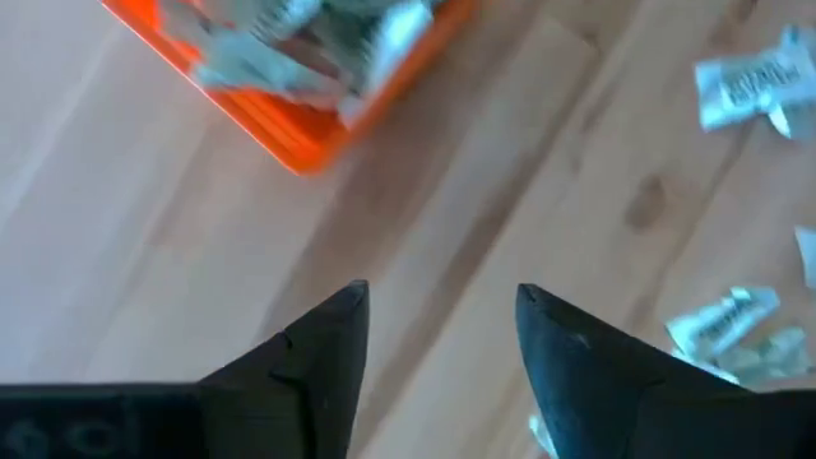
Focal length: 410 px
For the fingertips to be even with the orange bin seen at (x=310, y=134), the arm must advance 12.0 centimetres.
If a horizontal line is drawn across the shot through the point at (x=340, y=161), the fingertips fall below it.
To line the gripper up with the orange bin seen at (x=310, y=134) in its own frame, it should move 6.2 centimetres to the left and 3.1 centimetres up.
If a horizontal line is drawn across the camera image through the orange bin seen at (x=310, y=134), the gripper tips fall below it.
